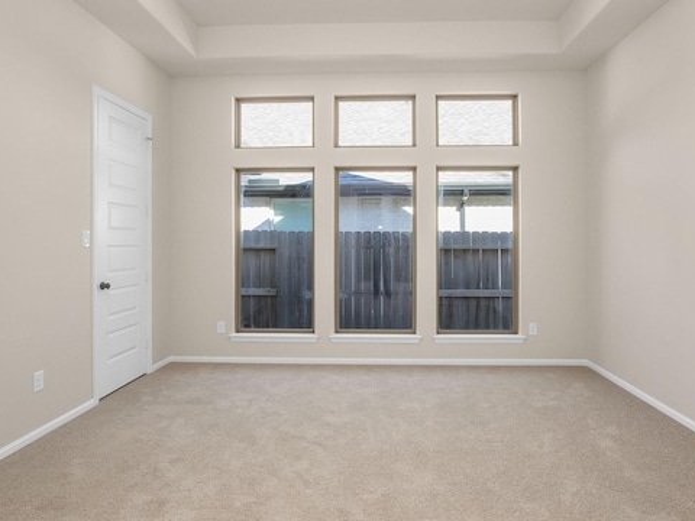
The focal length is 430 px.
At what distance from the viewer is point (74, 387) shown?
317 cm

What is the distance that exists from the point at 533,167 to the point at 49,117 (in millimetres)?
4018

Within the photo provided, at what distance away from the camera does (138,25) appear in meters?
3.51

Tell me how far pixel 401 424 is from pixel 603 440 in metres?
1.24

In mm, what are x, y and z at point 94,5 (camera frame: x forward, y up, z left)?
(3236, 1857, 1828)

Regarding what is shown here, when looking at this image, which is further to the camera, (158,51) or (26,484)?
(158,51)

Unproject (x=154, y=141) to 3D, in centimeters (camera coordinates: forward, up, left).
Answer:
(423, 114, 184)

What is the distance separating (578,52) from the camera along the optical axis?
382cm

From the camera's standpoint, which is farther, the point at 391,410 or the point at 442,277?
the point at 442,277

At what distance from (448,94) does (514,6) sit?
36.8 inches

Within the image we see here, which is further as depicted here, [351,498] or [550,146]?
[550,146]

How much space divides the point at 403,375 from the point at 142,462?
2265 millimetres

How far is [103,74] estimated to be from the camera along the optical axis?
11.5 ft

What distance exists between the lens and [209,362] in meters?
4.49

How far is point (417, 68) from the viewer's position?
4.23 metres

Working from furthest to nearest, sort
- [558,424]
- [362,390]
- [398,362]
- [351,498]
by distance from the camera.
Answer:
[398,362] → [362,390] → [558,424] → [351,498]

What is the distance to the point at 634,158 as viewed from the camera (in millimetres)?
3396

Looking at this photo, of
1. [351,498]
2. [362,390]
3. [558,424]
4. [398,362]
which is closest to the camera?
[351,498]

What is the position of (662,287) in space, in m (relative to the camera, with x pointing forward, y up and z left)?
(3.05, -0.20, -2.31)

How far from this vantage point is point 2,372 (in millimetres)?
2588

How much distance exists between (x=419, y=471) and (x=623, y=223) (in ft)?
9.05

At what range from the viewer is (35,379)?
9.29 ft

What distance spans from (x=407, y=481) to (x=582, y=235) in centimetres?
317
